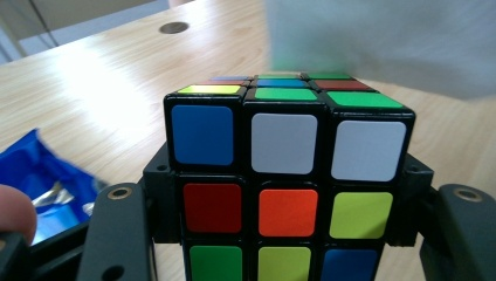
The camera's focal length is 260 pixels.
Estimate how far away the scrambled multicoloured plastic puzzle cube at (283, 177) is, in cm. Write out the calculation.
True size ≈ 6.0 cm
Opposite edges: (177, 177), (397, 177)
Apparent size = 397 - 177 = 220 px
Distance = focal length × true size / apparent size = 260 × 6.0 / 220 = 7.1 cm
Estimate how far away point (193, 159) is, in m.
0.070
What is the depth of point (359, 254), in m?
0.075
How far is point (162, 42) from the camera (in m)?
0.387
